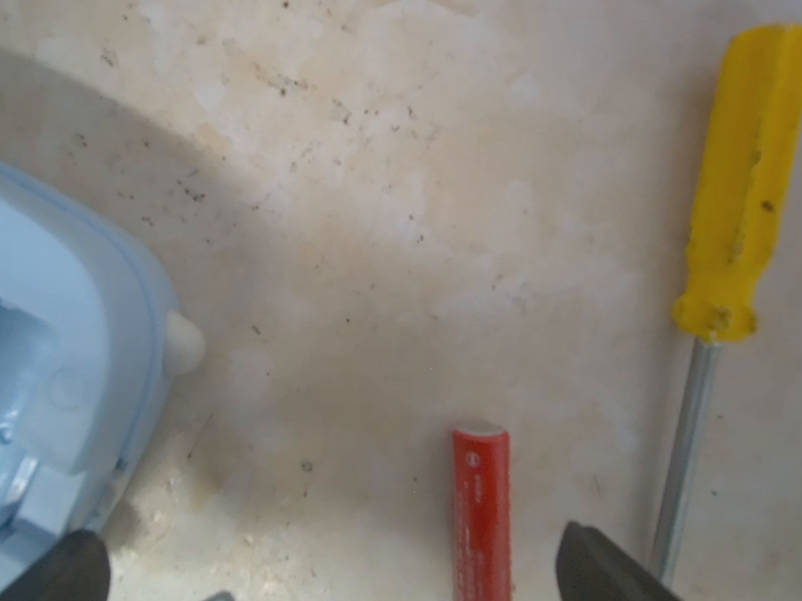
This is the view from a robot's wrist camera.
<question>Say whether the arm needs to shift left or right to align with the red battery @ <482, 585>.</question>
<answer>Right.</answer>
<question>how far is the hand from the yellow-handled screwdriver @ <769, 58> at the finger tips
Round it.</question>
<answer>About 5 inches.</answer>
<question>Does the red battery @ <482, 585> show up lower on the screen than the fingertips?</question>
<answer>Yes.</answer>
